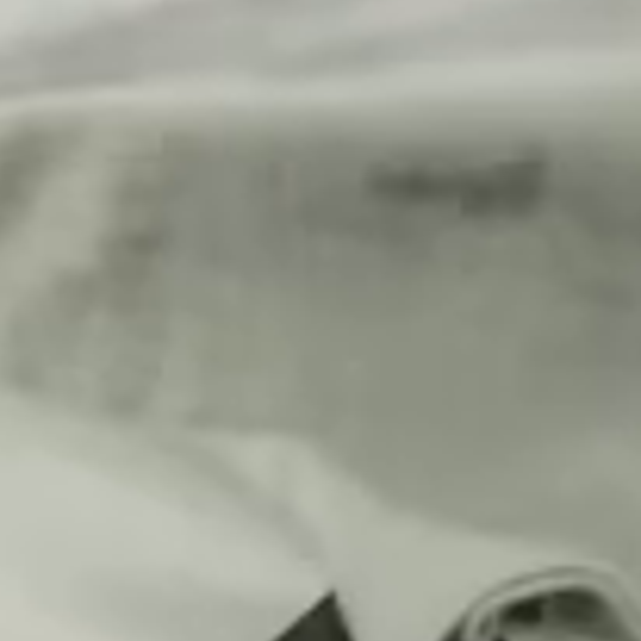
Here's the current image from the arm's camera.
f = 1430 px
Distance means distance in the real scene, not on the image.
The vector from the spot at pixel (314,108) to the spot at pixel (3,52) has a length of 11.8 cm.
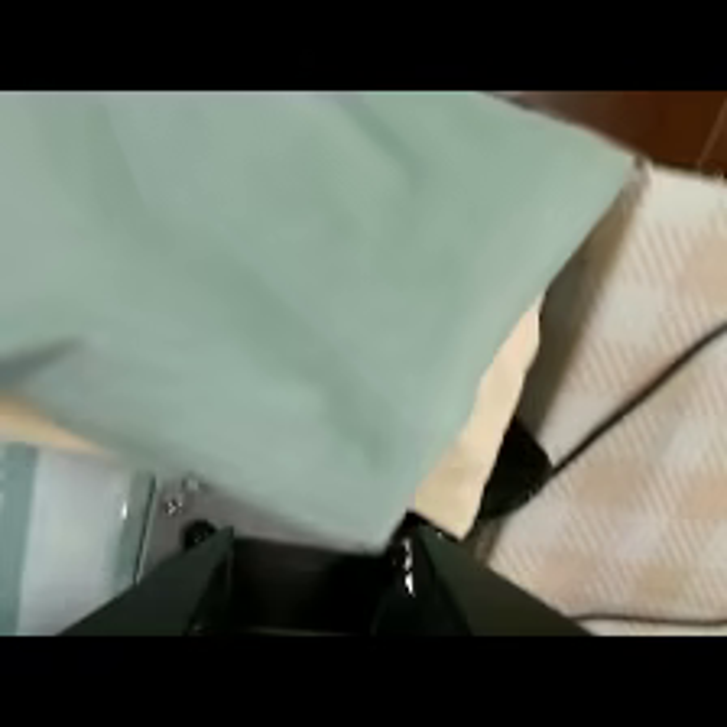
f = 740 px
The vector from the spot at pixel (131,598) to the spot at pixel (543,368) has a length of 32.7 cm.
